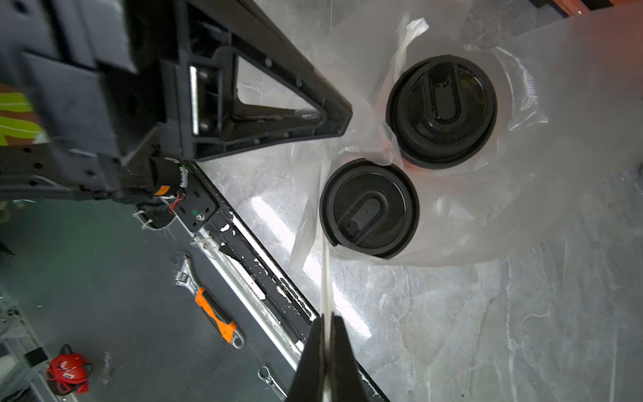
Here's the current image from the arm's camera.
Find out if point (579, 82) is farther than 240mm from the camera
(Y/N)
Y
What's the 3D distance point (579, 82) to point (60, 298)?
~99.1cm
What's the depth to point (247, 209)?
~41.1cm
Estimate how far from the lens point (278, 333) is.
~40.3cm
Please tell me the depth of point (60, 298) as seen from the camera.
~47.7cm
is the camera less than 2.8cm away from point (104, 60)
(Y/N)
N
